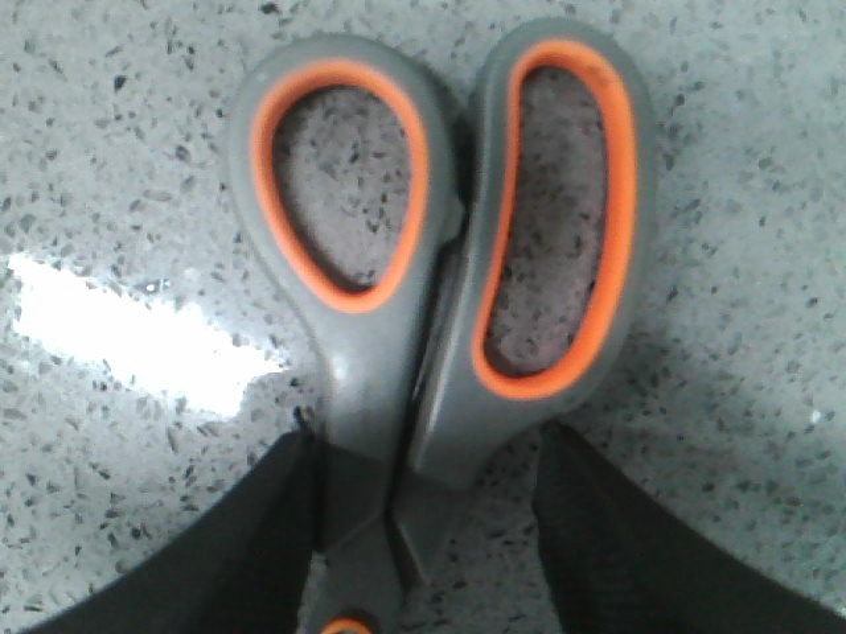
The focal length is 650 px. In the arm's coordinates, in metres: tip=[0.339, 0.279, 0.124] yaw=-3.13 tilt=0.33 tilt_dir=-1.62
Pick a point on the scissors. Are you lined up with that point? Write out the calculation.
Scissors: at (368, 488)
Spot straight below the gripper: (431, 478)
Error right in the image ~ -0.011 m
Error up in the image ~ 0.001 m
Image right, in the arm's axes = (cos(yaw), sin(yaw)) = (cos(-3.13), sin(-3.13)) = (-1.000, -0.012)
Image up, in the arm's axes = (-sin(yaw), cos(yaw)) = (0.012, -1.000)
Move = error right * image right + error up * image up = -0.011 * (-1.000, -0.012) + 0.001 * (0.012, -1.000) = (0.011, -0.001) m
Target = tip + move = (0.339, 0.279) + (0.011, -0.001) = (0.350, 0.278) m
Length of the move = sqrt(0.011**2 + (-0.001)**2) = 0.011 m
Lined up (within 0.02 m)? 0.011 < 0.02, so yes
